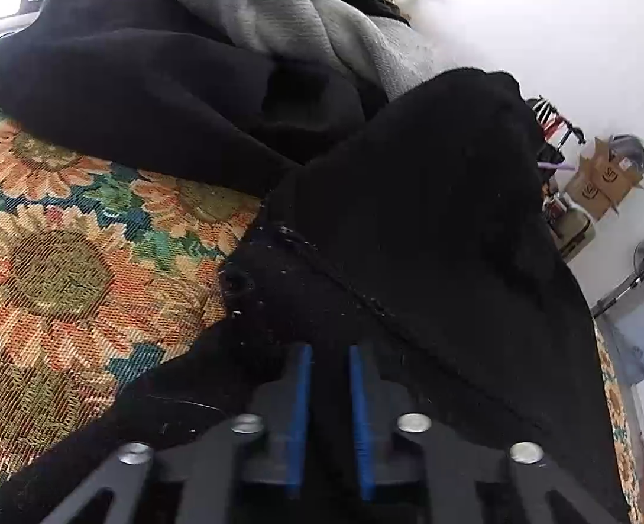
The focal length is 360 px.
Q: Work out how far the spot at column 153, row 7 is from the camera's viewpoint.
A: Roughly 18.4 centimeters from the viewpoint.
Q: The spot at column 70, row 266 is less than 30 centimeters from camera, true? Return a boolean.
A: True
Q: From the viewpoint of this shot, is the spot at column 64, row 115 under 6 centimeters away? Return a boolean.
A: False
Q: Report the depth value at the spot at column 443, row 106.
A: Looks like 22.0 centimeters.
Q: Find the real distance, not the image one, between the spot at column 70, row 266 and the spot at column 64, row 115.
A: Straight line: 8.2 centimeters.
